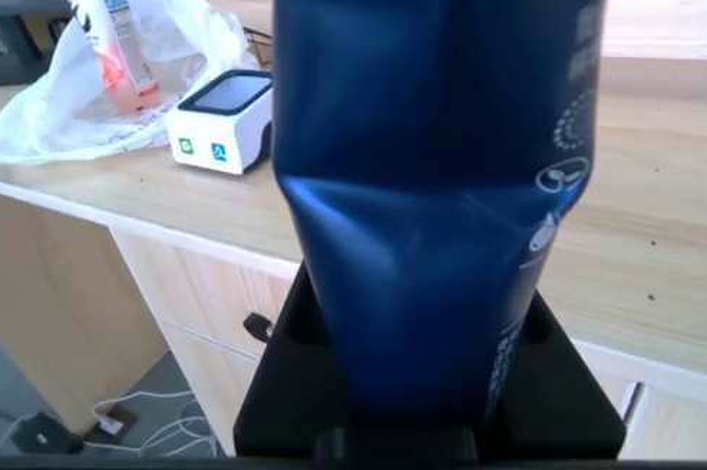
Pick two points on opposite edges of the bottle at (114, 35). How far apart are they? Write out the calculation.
Actual span ≈ 5.9 cm
Edges: (91, 44), (134, 28)
Span in pixels = √((134 - 91)² + (44 - 28)²) = 46 px
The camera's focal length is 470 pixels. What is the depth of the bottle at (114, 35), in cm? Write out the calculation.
Distance from the camera = focal length · actual span / span in pixels = 470 · 5.9 / 46 = 60.3 cm
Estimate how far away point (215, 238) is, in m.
0.388
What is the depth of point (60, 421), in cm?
135.2
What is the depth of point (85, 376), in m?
1.327
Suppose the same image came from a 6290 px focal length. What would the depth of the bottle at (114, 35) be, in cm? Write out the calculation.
Distance from the camera = focal length · actual span / span in pixels = 6290 · 5.9 / 46 = 806.8 cm
